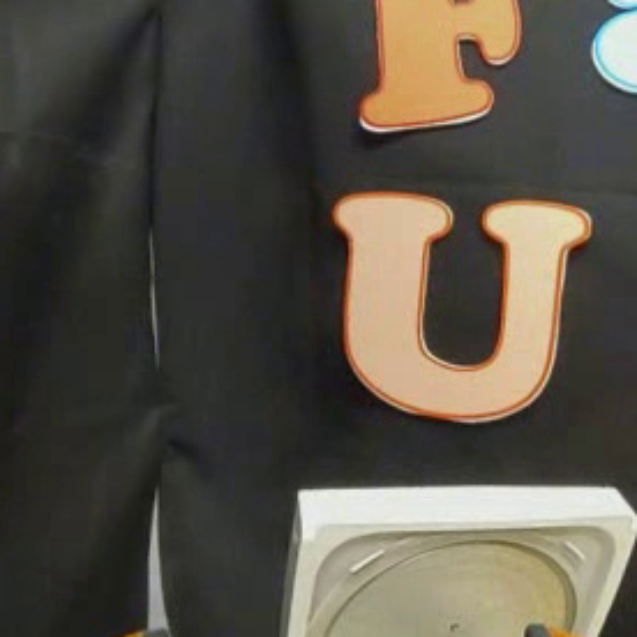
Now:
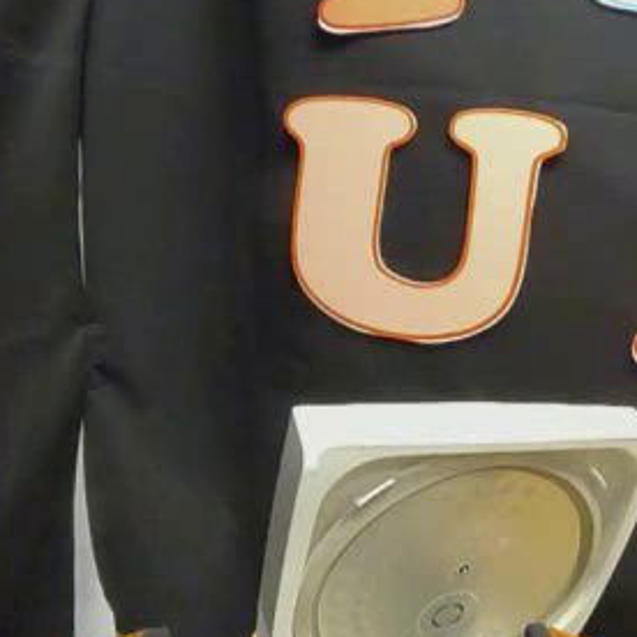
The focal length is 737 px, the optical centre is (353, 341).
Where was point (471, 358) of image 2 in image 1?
[509, 435]
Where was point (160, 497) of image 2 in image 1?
[228, 559]
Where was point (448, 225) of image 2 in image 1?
[485, 312]
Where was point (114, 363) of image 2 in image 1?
[186, 439]
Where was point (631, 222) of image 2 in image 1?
out of view
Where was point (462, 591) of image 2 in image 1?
out of view
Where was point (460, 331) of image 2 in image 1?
[498, 410]
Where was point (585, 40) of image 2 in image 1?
[607, 127]
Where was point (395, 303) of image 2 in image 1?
[439, 385]
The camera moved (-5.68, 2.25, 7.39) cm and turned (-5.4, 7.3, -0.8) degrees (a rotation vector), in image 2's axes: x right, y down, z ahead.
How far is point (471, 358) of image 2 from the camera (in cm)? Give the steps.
In image 1: (509, 435)
Lens distortion: too large to triangulate
Depth by eye ≈ 82.4 cm
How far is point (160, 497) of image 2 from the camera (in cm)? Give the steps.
In image 1: (228, 559)
Lens distortion: too large to triangulate
Depth by eye ≈ 94.0 cm
